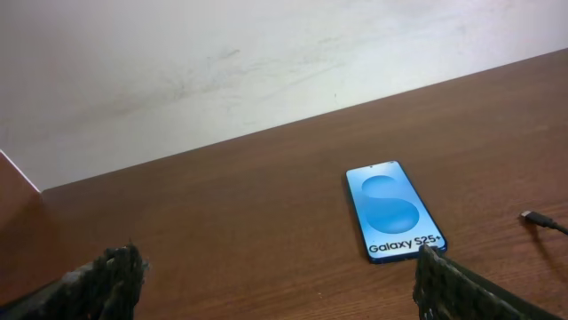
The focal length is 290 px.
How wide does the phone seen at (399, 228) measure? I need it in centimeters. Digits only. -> 7.4
